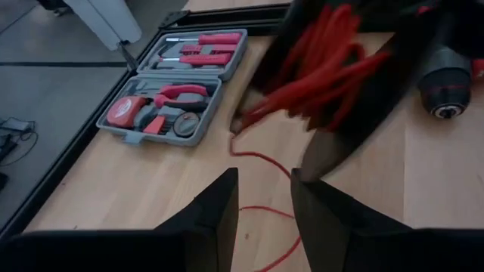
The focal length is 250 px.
**Determine if the tool case seen at (147, 97) is positioned left of the end effector. (Y/N)**
Y

**What's the depth of the tool case seen at (147, 97) in this frame, in m?**
0.421

